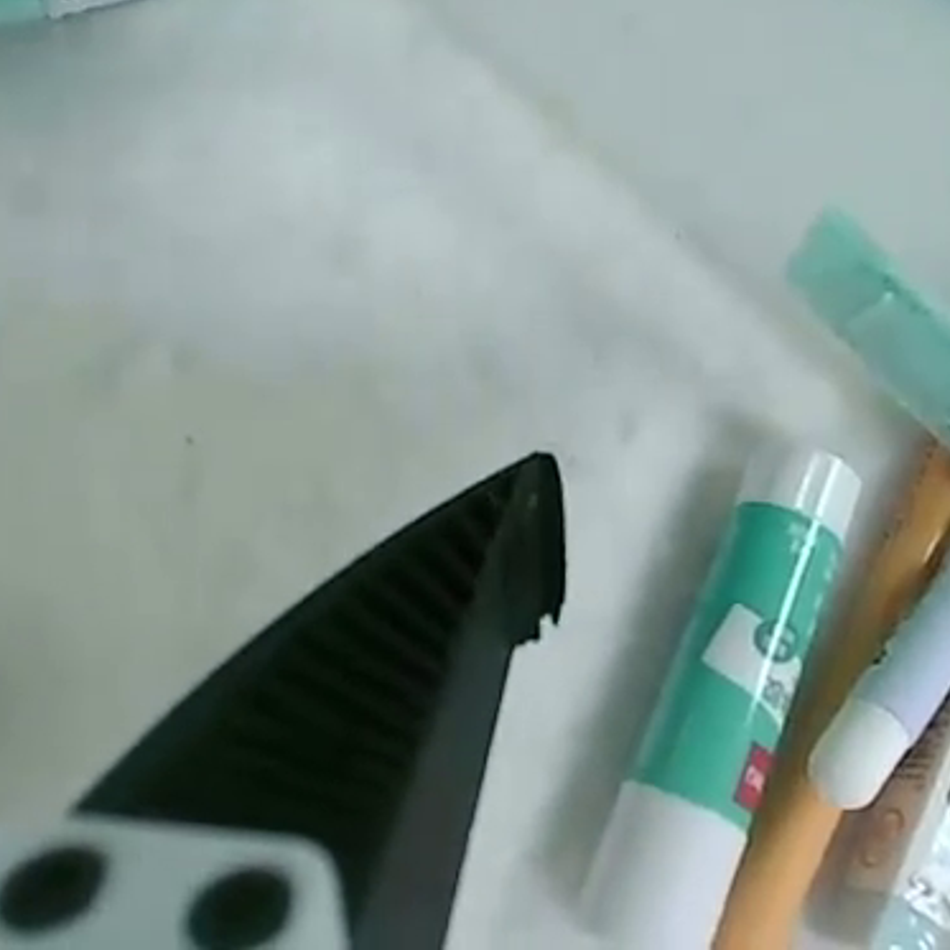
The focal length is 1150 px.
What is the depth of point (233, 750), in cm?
8.6
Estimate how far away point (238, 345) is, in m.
0.19
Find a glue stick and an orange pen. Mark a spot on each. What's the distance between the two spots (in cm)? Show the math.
Glue stick: at (727, 691), depth ~ 17.5 cm
Orange pen: at (798, 783), depth ~ 18.2 cm
Difference in the image plane ~ 2.0 cm
Depth difference = 18.2 - 17.5 = 0.7 cm
Straight-line distance = sqrt(difference in the image plane**2 + depth difference**2) = sqrt(2.0**2 + 0.7**2) = 2.1 cm
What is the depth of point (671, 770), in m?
0.17
